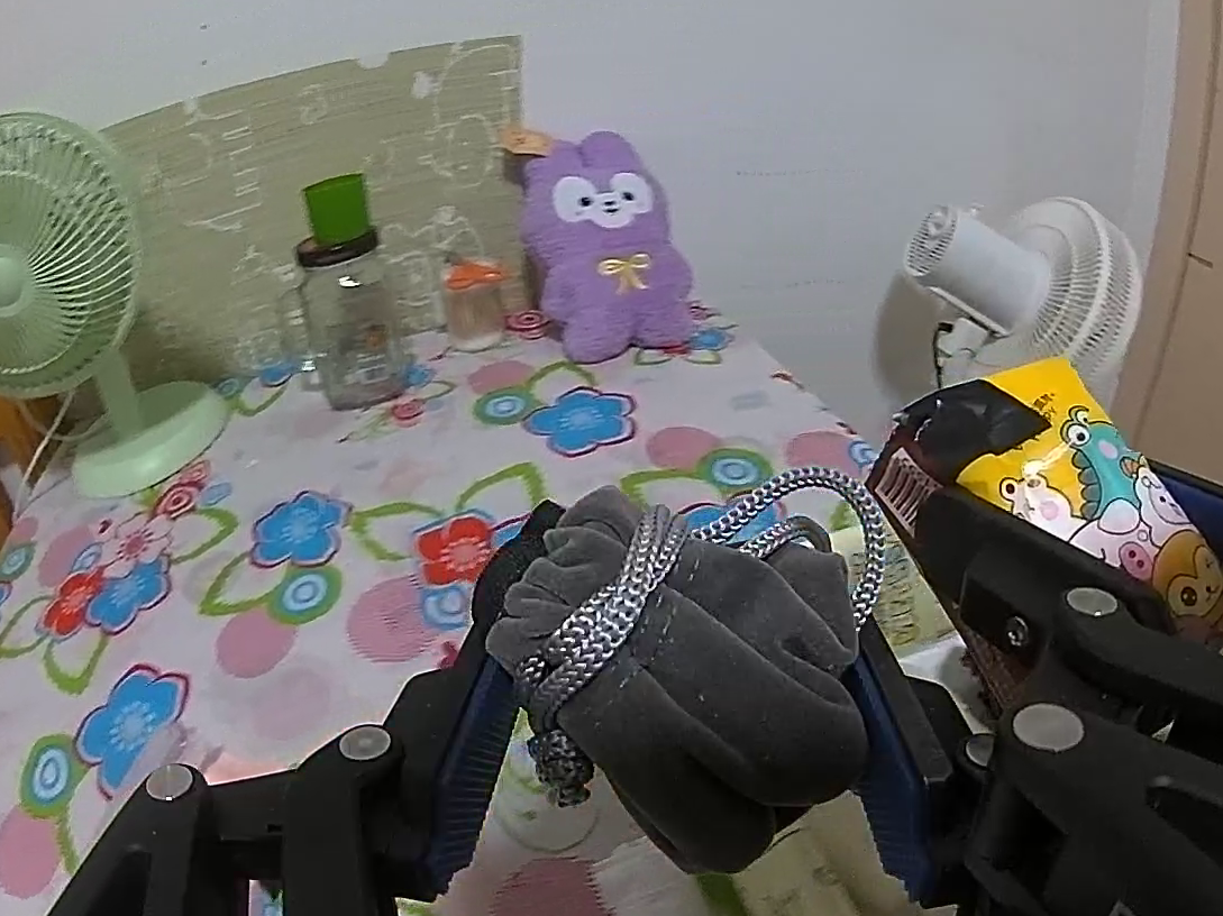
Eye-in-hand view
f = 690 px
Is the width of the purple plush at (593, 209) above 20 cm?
no
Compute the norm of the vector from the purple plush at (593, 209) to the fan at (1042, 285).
50.7 cm
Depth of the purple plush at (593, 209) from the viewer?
58.7 cm
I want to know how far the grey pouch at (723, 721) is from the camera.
8.5 cm
